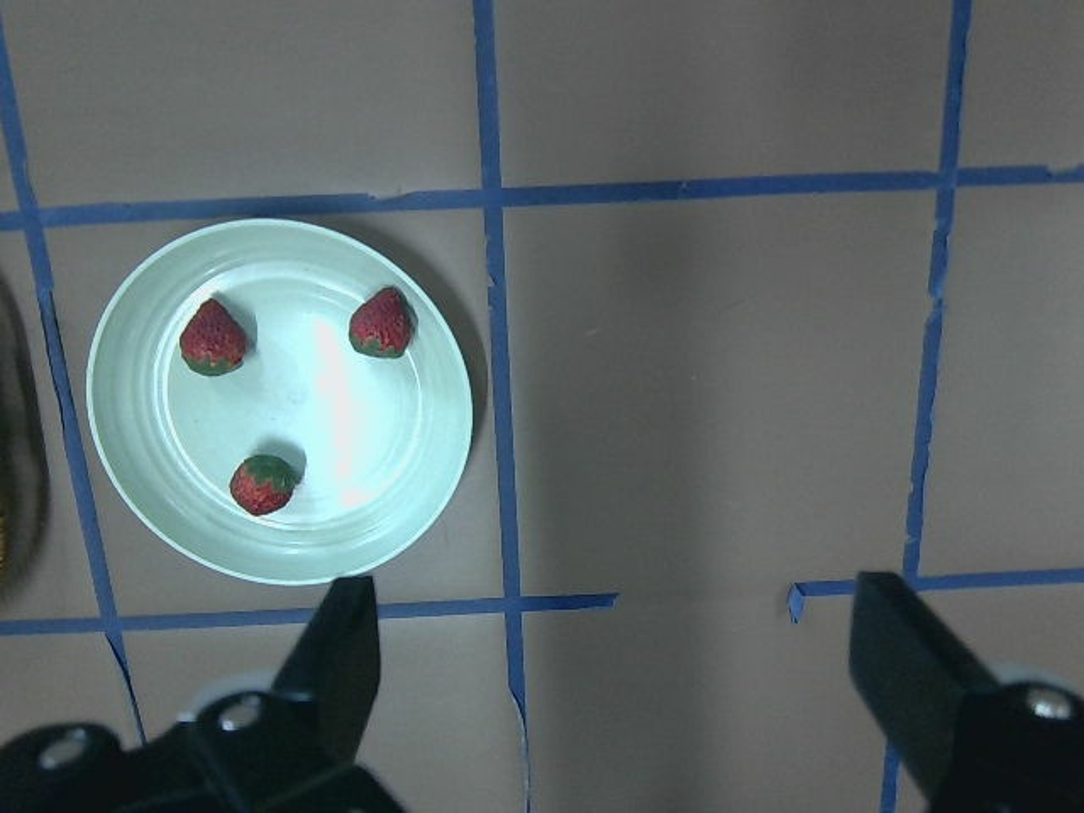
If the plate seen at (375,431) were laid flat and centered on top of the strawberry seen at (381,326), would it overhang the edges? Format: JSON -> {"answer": "yes"}
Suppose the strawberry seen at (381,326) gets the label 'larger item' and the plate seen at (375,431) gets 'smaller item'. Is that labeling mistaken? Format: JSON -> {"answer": "yes"}
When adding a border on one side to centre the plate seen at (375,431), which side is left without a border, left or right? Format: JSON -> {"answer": "right"}
